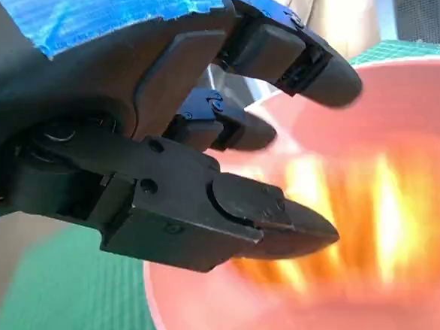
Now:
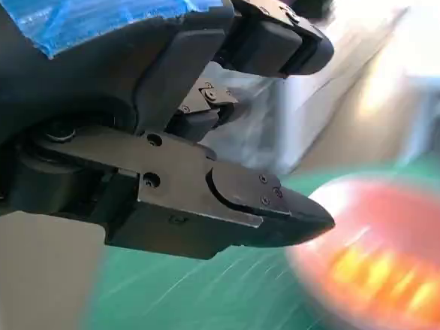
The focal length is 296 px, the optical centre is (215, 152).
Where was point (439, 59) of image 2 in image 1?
out of view
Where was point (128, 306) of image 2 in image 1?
out of view
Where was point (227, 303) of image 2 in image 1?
out of view
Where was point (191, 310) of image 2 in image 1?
out of view
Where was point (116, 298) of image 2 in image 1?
out of view
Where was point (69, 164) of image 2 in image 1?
on the gripper
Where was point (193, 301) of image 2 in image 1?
out of view
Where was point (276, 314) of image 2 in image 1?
out of view
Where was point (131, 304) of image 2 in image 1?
out of view
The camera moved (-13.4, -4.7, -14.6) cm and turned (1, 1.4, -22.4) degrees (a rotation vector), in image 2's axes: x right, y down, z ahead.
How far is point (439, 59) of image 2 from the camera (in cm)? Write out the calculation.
Match in image 1: out of view, so can't triangulate
Estimated depth ≈ 83.7 cm
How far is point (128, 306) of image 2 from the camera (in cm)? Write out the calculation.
Match in image 1: out of view, so can't triangulate
Estimated depth ≈ 34.6 cm
